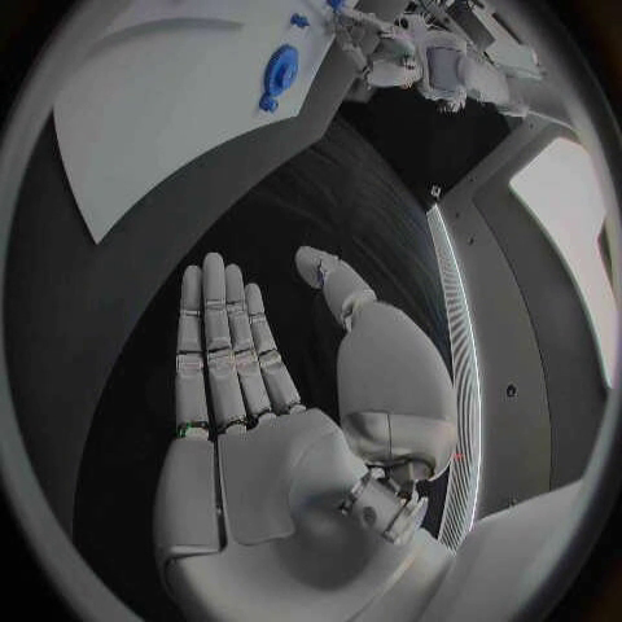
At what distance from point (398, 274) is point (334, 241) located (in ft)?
1.825

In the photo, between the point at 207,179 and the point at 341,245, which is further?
the point at 341,245

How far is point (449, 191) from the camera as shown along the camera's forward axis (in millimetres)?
2145

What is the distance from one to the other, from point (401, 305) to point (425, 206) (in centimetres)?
260.9

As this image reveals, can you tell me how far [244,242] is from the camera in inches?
24.16

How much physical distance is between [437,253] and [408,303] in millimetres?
1624

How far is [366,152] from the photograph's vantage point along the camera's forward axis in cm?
191.8

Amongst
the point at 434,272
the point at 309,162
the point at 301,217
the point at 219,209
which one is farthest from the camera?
the point at 434,272

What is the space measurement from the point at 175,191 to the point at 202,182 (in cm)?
4.8

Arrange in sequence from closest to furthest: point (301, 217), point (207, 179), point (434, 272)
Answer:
point (207, 179)
point (301, 217)
point (434, 272)

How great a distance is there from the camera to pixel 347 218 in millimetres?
1024

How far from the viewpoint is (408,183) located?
2.370 metres

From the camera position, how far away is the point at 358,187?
130.2cm

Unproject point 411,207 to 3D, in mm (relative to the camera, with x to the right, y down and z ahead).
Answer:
(1494, -1166, 2050)

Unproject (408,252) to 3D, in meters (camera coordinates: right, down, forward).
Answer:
(0.918, -0.419, 1.370)

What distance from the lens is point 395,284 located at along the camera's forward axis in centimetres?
104.3

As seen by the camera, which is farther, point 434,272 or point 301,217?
point 434,272

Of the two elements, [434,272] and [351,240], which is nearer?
[351,240]

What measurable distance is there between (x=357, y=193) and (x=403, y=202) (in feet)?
3.763

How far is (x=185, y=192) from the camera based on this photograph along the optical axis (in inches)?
6.25

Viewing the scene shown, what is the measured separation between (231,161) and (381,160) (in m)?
2.942

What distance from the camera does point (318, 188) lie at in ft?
3.235

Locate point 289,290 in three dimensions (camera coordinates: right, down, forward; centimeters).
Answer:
(-6.1, -5.8, 64.3)
